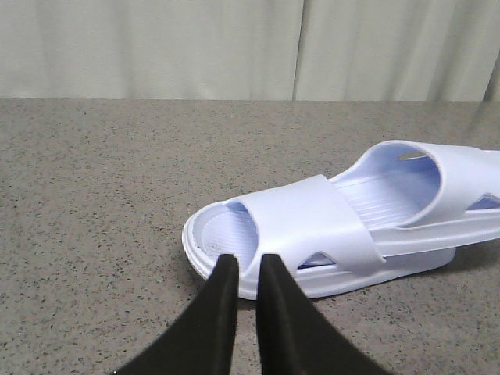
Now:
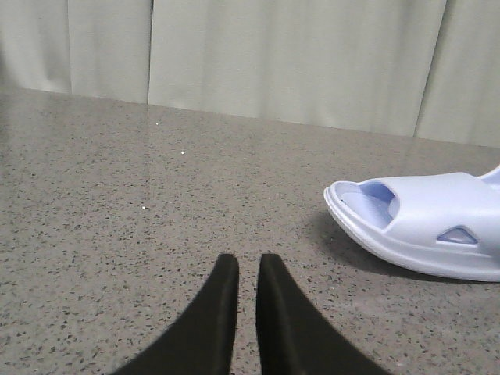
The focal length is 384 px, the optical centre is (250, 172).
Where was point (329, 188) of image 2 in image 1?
[188, 227]
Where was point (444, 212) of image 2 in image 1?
[303, 240]
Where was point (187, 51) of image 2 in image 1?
[17, 30]
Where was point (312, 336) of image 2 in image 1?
on the gripper
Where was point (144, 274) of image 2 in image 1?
out of view
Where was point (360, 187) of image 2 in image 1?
[227, 206]
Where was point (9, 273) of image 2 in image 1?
out of view
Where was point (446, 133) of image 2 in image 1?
[323, 93]
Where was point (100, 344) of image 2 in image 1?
out of view
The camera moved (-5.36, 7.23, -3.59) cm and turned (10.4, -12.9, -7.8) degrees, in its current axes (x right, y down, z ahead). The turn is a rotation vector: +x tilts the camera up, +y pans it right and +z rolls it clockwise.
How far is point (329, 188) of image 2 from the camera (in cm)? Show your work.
In image 1: (188, 227)
Lens distortion: small
Without the rotation = (188, 227) rotated by (-10.4, 12.9, 7.8) degrees = (262, 296)
Disparity in y = 296 - 188 = 108 px
Pixels from centre = 296 - 172 = 124 px
Depth = (focal length * move down - pixels from centre * move ahead) / disparity = (384 * 7.23 - 124 * (-3.59)) / 108 = (2776.32 - (-445.16)) / 108 = 3221.48 / 108 = 29.8 cm
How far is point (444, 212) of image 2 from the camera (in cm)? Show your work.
In image 1: (303, 240)
Lens distortion: small
Without the rotation = (303, 240) rotated by (-10.4, 12.9, 7.8) degrees = (385, 335)
Disparity in y = 335 - 212 = 123 px
Pixels from centre = 335 - 172 = 163 px
Depth = (focal length * move down - pixels from centre * move ahead) / disparity = (384 * 7.23 - 163 * (-3.59)) / 123 = (2776.32 - (-585.17)) / 123 = 3361.49 / 123 = 27.3 cm
